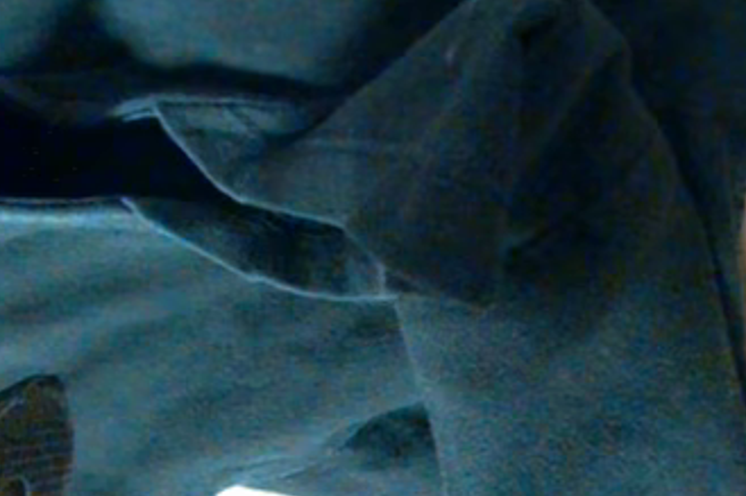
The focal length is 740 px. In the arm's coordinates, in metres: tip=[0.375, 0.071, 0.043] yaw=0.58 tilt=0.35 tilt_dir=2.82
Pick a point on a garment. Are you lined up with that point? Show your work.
Garment: pixel (250, 71)
Spot straight below the gripper: (457, 384)
Gap right in the image ≈ -0.049 m
Gap up in the image ≈ 0.045 m
Image right, in the arm's axes = (cos(yaw), sin(yaw)) = (cos(0.58), sin(0.58)) = (0.836, 0.548)
Image up, in the arm's axes = (-sin(yaw), cos(yaw)) = (-0.548, 0.836)
Move = gap right × image right + gap up × image up = -0.049 × (0.836, 0.548) + 0.045 × (-0.548, 0.836) = (-0.066, 0.011) m
New position = tip + move = (0.375, 0.071) + (-0.066, 0.011) = (0.309, 0.082) m
Distance to move = √((-0.066)² + 0.011²) = 0.067 m
Lined up (within 0.02 m)? 0.067 ≥ 0.02, so no
